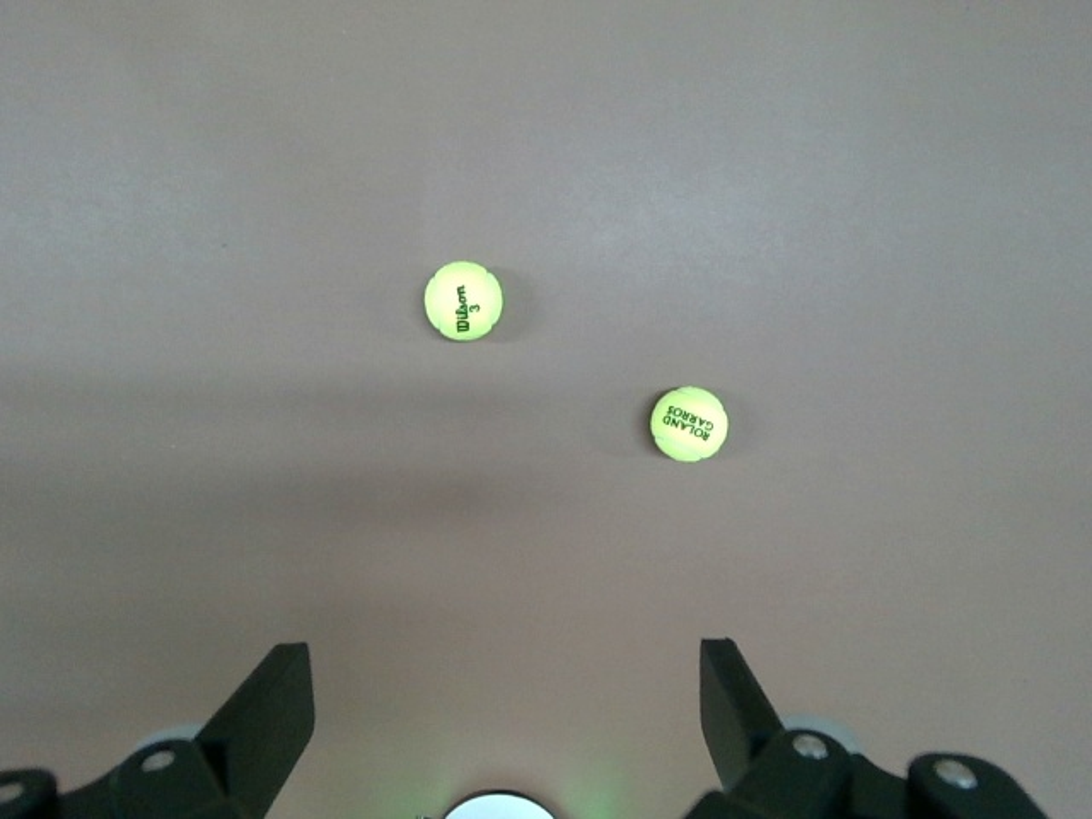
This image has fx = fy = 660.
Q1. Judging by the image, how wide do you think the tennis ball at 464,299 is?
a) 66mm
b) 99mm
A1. a

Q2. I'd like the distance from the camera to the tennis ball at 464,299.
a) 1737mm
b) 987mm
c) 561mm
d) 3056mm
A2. c

